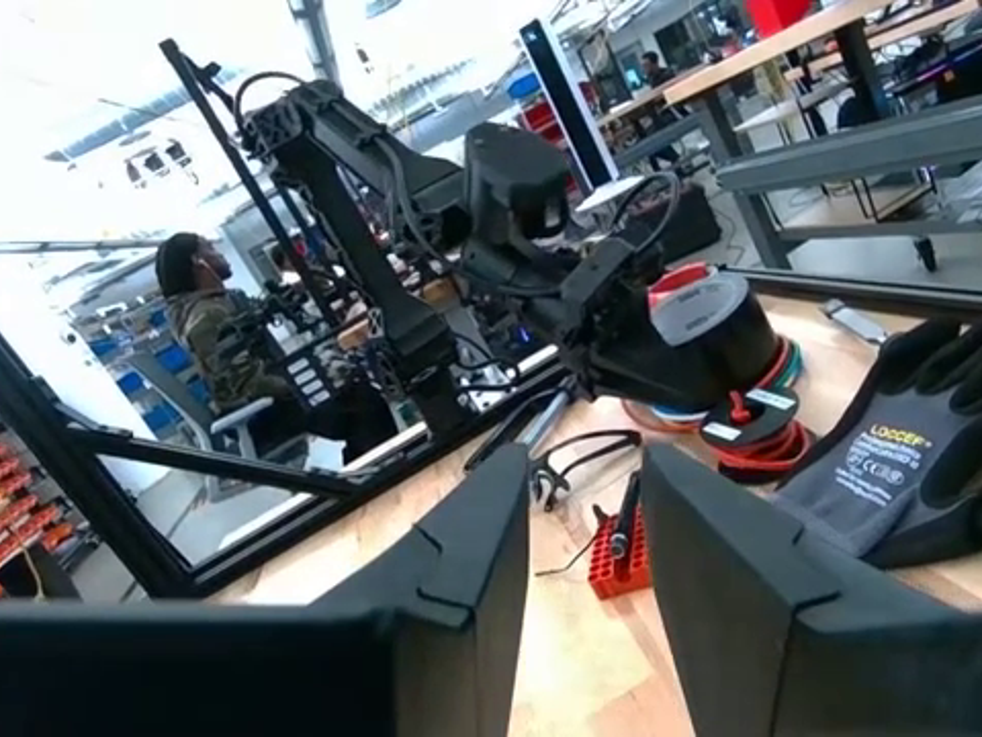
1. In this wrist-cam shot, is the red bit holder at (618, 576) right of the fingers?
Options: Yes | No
Yes
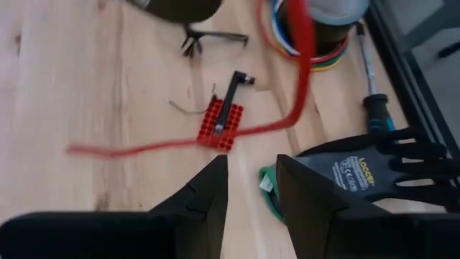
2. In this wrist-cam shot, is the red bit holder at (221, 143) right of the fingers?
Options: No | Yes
No
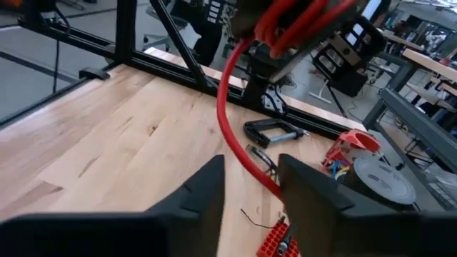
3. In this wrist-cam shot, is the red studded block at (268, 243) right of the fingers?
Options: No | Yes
Yes
